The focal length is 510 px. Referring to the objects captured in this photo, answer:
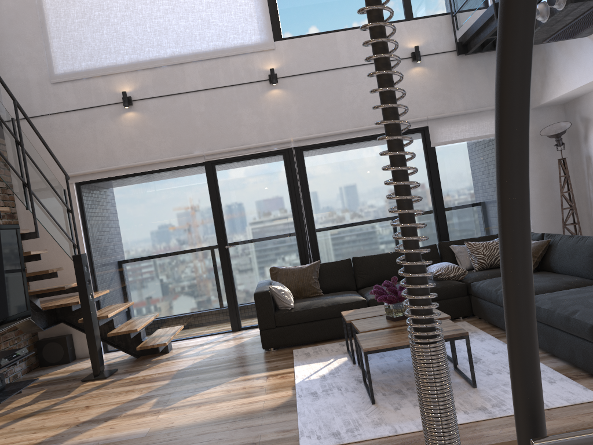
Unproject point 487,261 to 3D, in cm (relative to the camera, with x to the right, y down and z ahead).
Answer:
(194, 31, 521)

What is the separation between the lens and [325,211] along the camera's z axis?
20.2 ft

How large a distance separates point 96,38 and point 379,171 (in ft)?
12.0

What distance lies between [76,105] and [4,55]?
991 mm

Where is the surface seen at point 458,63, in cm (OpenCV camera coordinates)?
(192, -198, 608)

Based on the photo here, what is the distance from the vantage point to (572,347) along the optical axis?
3.17 metres

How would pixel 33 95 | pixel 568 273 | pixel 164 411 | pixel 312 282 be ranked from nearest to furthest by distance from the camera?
pixel 164 411 → pixel 568 273 → pixel 312 282 → pixel 33 95

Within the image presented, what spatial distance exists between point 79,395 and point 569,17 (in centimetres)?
518

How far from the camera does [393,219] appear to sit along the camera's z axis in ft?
20.3

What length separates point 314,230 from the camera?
614cm

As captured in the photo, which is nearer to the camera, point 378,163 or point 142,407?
point 142,407

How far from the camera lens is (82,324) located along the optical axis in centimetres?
558

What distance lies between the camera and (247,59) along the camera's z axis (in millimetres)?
6020

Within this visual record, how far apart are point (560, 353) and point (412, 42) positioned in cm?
408

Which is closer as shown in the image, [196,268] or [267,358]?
[267,358]

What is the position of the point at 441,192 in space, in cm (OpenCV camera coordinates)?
(174, -46, 617)

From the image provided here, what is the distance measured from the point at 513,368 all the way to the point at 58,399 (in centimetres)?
492

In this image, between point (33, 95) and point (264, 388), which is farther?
point (33, 95)

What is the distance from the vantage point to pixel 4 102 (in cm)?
596

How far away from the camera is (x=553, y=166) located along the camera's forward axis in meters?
6.13

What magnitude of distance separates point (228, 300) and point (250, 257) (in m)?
0.57

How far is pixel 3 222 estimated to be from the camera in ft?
18.6

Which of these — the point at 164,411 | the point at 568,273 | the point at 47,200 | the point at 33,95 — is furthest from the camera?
the point at 33,95
